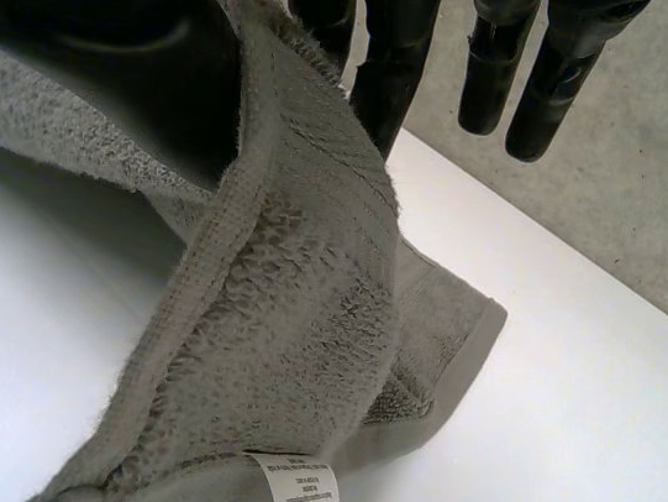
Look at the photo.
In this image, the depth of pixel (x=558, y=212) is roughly 0.634 meters.
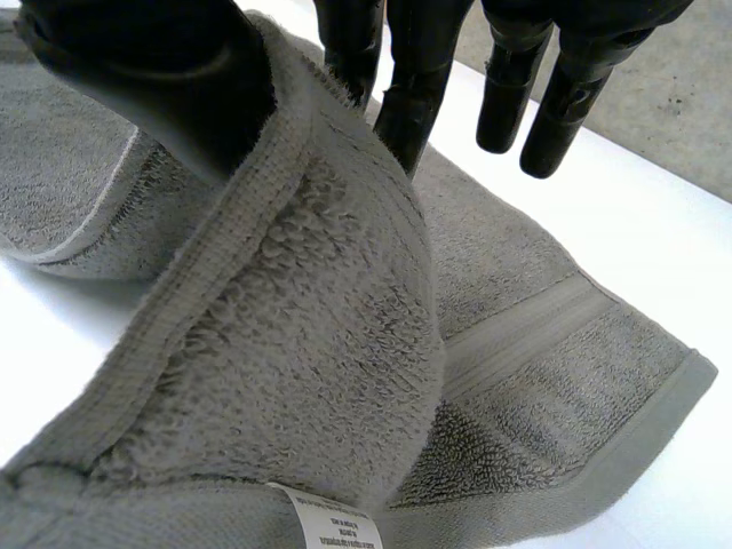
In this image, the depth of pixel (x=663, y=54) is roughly 0.560 meters.
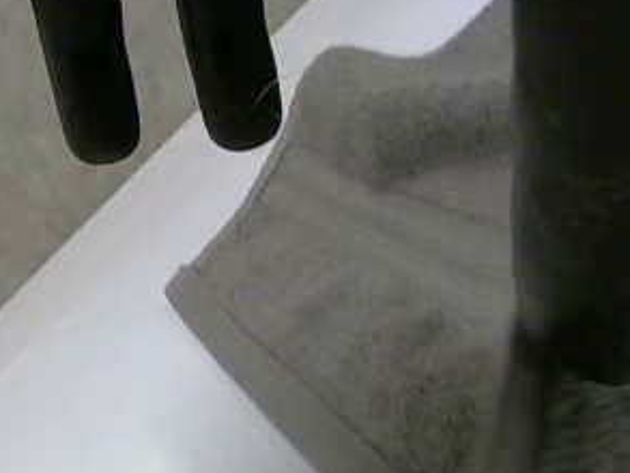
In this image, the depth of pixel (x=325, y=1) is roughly 0.676 meters.
